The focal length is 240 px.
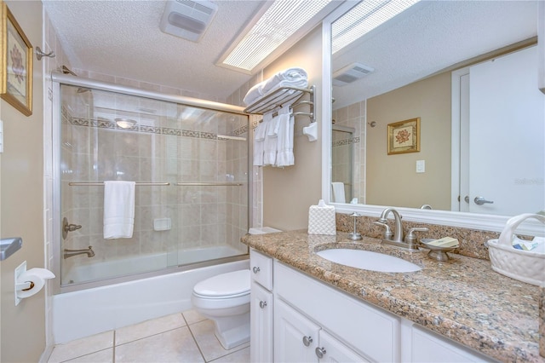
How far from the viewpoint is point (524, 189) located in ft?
2.63

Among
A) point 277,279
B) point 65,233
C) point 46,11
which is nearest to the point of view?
point 277,279

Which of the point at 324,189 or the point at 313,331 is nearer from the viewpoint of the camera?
the point at 313,331

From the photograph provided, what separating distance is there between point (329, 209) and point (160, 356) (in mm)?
1364

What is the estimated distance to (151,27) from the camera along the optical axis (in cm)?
168

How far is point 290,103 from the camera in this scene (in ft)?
5.58

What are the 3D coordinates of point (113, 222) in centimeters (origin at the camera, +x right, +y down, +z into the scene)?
(-137, 36, 206)

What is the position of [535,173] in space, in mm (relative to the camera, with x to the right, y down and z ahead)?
(848, -26, 774)

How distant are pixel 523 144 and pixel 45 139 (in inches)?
93.0

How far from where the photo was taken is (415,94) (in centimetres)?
112

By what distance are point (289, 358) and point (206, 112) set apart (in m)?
2.14

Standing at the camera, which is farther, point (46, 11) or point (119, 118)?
point (119, 118)

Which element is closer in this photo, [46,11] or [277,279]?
[277,279]

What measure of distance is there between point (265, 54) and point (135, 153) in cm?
156

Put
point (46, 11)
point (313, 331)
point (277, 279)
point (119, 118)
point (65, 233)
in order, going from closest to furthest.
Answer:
point (313, 331)
point (277, 279)
point (46, 11)
point (65, 233)
point (119, 118)

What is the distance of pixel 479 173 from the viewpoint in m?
0.90

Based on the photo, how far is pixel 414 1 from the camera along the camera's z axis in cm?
112

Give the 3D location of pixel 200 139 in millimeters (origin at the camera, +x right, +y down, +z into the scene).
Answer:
(-781, -458, 2605)

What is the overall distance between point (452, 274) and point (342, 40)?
4.48 feet

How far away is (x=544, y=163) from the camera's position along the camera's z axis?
0.76 metres

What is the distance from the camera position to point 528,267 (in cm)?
67

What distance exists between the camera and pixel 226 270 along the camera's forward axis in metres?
2.22

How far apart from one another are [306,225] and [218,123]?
1.54m
